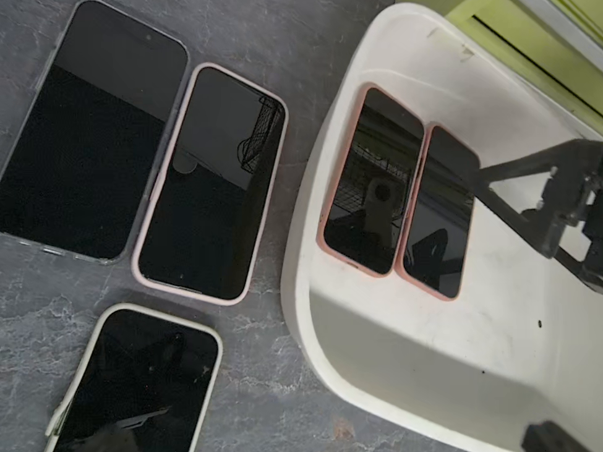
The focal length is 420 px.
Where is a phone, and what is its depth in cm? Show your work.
Position in the image: (65, 200)
Edges: (46, 247), (146, 24)
Size in the image = √((146 − 46)² + (247 − 24)²) = 244 px
Real size ≈ 15.0 cm
Depth = focal length × real size / size in the image = 420 × 15.0 / 244 = 25.8 cm
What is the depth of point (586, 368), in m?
0.41
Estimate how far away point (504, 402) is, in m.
0.39
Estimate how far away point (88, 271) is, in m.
0.24
